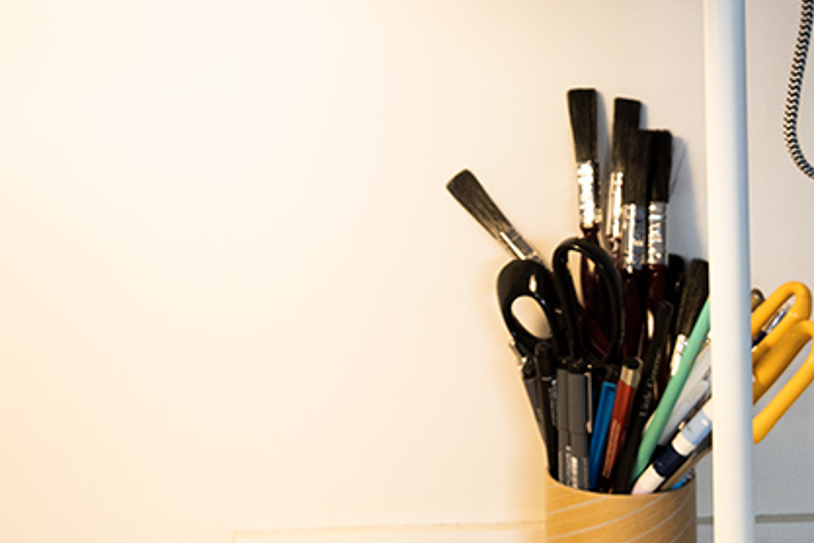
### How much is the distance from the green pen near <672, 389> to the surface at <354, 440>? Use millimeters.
163 mm.

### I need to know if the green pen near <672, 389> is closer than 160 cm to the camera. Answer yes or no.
Yes.

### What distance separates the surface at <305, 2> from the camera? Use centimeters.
103.4 cm.

